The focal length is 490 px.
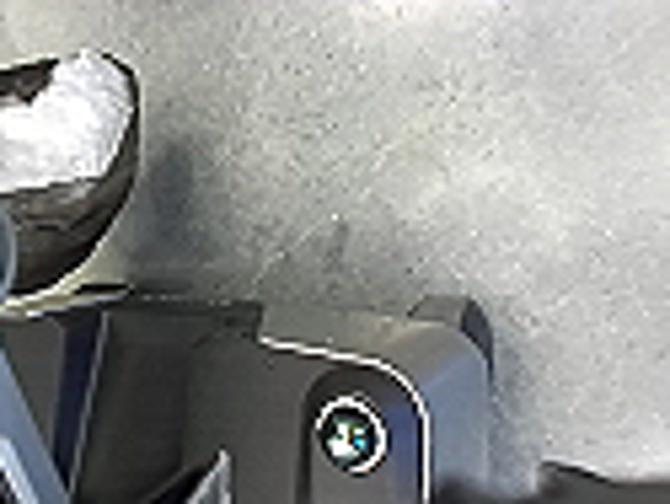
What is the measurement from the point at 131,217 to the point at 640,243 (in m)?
0.77

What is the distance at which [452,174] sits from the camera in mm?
604

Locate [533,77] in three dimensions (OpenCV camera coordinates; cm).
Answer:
(22.6, -20.0, 56.3)

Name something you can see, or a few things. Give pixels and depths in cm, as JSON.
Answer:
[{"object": "floor", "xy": [511, 174], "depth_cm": 57.4}, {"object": "dark open container", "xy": [83, 227], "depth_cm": 57.2}]

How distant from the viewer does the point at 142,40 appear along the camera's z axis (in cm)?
84.0

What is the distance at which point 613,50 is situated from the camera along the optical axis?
52.8cm

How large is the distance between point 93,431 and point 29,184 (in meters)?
0.31

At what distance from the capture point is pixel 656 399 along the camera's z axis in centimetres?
51.1

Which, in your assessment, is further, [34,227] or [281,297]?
[281,297]

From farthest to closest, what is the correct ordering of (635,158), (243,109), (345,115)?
(243,109)
(345,115)
(635,158)

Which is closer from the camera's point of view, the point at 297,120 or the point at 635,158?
the point at 635,158

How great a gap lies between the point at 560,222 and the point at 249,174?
1.424ft

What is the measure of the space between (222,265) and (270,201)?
13.6 cm

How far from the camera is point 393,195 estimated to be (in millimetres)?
637

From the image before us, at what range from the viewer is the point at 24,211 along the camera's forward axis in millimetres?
548

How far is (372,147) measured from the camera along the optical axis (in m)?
0.65

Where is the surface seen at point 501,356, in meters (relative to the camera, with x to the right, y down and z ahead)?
(0.195, 0.123, 0.578)

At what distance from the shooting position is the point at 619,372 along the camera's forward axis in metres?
0.53
